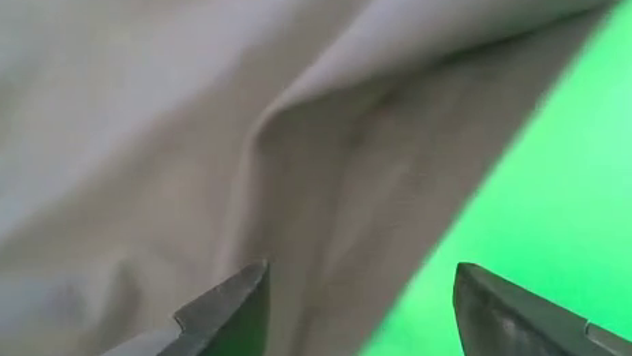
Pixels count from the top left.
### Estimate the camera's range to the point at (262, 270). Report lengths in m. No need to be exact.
0.10 meters.

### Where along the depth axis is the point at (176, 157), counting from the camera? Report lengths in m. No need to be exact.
Maybe 0.15 meters.

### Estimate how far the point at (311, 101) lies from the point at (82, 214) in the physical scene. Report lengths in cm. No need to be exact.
That's roughly 9 centimeters.

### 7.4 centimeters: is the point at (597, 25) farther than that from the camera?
yes

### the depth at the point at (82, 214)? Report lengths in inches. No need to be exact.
The camera is 6 inches from the point at (82, 214).

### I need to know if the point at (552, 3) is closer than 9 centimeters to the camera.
no

